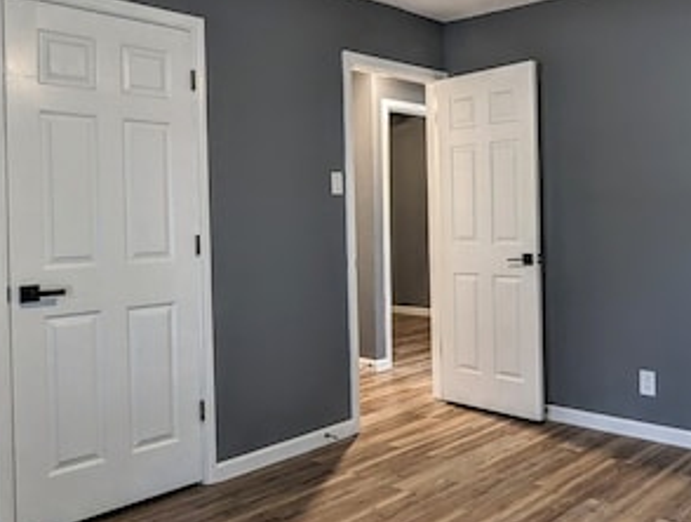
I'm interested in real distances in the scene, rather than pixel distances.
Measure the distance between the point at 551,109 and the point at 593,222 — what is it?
727 mm

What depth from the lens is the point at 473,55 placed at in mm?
4491

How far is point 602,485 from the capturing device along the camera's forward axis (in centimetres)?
318

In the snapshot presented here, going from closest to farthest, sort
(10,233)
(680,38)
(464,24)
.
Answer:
(10,233)
(680,38)
(464,24)

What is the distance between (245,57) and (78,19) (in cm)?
80

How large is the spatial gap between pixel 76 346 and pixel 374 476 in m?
1.45

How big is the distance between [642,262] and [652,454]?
1.01m

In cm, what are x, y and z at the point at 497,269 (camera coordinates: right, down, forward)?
(94, 5, 426)

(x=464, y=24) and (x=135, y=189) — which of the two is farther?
(x=464, y=24)

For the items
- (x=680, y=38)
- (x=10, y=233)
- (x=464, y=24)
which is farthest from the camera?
(x=464, y=24)

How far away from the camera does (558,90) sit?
13.2ft

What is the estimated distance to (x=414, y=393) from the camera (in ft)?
16.2

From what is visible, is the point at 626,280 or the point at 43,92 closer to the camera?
the point at 43,92

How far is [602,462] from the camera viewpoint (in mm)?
3465

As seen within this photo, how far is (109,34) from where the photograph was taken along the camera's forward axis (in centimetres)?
313

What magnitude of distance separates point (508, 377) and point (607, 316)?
2.36 feet

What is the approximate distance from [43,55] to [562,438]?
3102 mm

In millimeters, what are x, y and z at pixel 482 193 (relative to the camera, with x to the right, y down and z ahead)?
(864, -416, 4299)

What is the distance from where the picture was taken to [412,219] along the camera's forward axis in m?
8.47

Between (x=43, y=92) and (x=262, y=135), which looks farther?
(x=262, y=135)

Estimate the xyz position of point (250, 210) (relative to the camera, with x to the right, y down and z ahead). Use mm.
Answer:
(-447, -258, 3642)

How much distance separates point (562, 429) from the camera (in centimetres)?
401

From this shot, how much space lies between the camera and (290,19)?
3.76 meters
